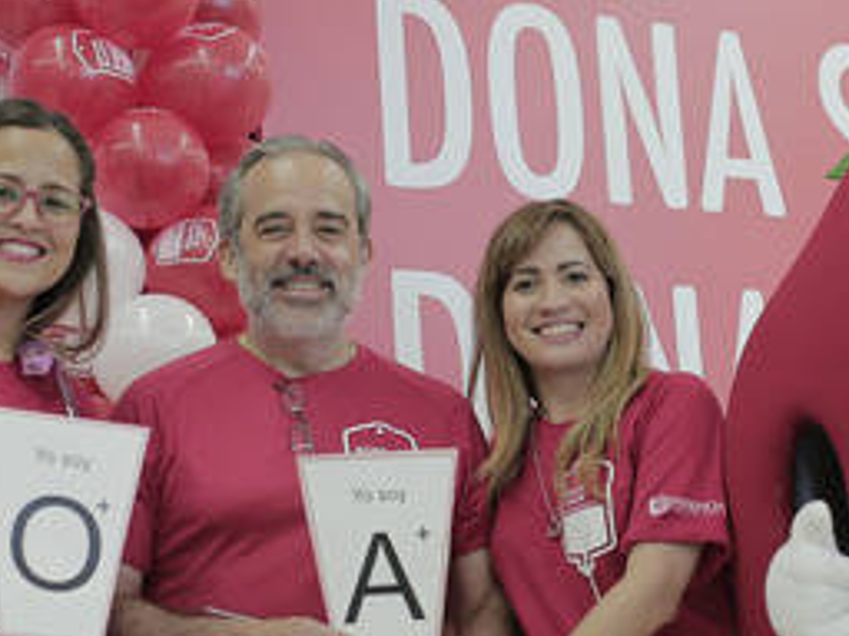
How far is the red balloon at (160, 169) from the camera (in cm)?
215.4
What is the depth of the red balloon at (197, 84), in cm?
223.0
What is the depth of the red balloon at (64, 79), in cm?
217.2
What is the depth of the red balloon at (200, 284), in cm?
219.5
